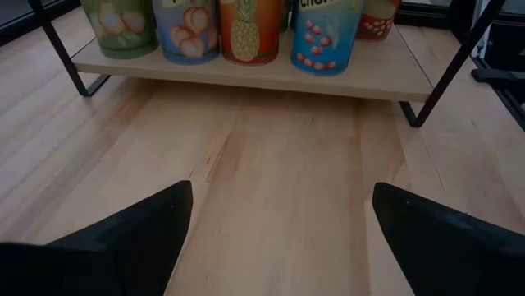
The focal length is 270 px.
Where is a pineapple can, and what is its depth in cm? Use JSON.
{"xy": [250, 16], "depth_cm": 26.6}
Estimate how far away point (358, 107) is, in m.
0.33
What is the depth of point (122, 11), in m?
0.26
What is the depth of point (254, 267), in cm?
19.1
